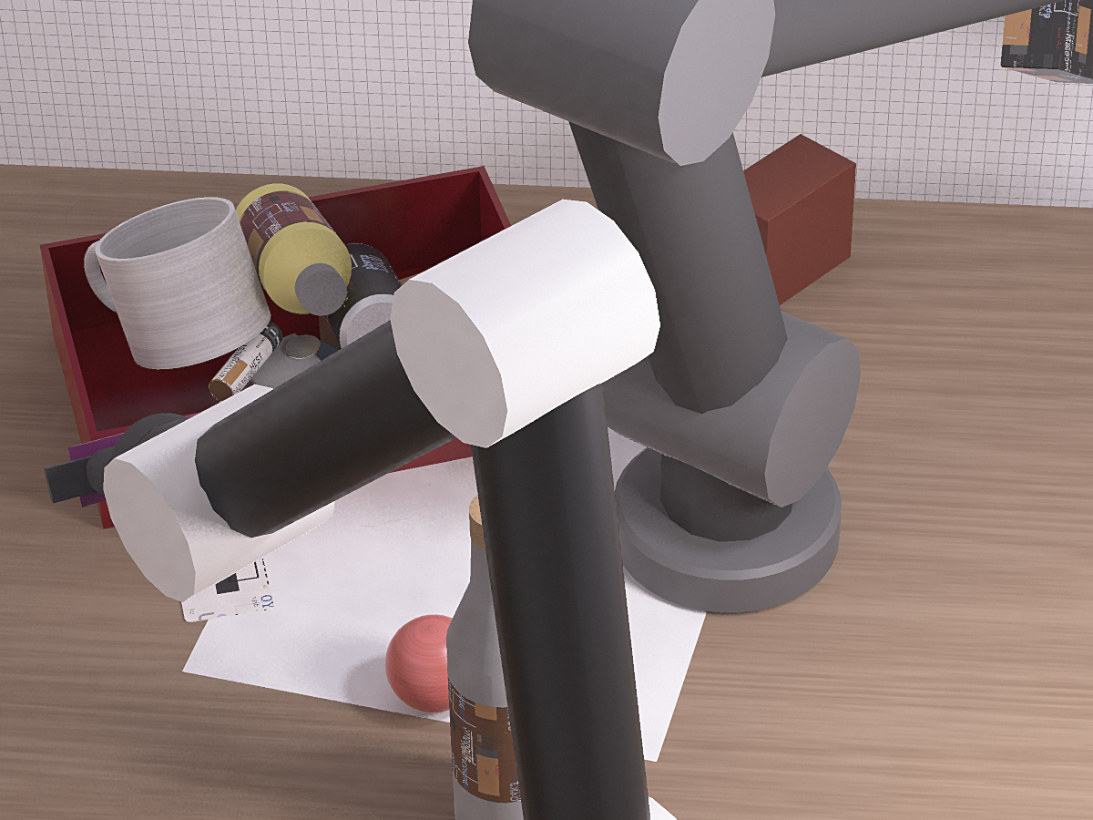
Query: For this image, determine the depth of the box near (x=802, y=211). Tell me briefly.
Result: Looking through the camera, the box near (x=802, y=211) is about 208 centimetres away.
Query: Measure the width of the mug from the image. Tell me briefly.
Result: A gripper closing on the mug needs an opening of about 9 centimetres.
Query: What's the range from the camera to the mug? Tell me briefly.
Result: The mug is at a depth of 194 centimetres.
